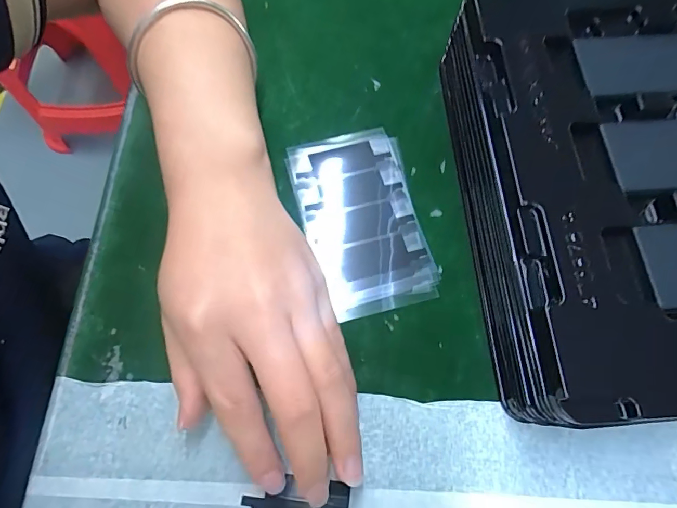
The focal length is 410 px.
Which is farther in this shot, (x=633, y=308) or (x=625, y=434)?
(x=625, y=434)

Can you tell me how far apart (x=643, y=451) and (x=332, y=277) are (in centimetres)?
16.7

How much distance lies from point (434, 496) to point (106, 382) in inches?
6.44

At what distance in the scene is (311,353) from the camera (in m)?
0.164

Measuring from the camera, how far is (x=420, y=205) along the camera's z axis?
0.236 meters

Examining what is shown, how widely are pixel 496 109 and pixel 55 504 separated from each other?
0.884 ft

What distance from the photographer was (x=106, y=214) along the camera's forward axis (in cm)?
23.2

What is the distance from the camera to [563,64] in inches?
8.10

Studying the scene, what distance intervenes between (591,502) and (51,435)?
0.249 meters

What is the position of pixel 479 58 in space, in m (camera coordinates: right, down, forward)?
(0.072, -0.100, 0.210)

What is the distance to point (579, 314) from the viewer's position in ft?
0.524

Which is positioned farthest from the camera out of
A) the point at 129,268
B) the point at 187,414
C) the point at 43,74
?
the point at 43,74

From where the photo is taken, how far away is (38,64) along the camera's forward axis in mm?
1200

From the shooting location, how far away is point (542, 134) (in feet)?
0.609

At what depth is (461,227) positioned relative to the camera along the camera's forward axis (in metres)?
0.229

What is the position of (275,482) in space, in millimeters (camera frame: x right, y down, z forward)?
(-26, 96, 173)

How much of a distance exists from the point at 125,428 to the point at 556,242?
0.691 feet

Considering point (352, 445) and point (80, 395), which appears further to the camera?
point (80, 395)

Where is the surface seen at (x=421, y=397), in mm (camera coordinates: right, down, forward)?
(40, 69, 199)

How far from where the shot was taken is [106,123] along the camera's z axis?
983 millimetres

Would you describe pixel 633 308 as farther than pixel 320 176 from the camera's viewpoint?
No

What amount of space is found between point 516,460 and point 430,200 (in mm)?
138

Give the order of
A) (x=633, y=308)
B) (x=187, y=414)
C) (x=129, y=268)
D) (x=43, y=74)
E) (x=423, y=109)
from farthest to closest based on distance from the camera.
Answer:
(x=43, y=74)
(x=423, y=109)
(x=129, y=268)
(x=187, y=414)
(x=633, y=308)
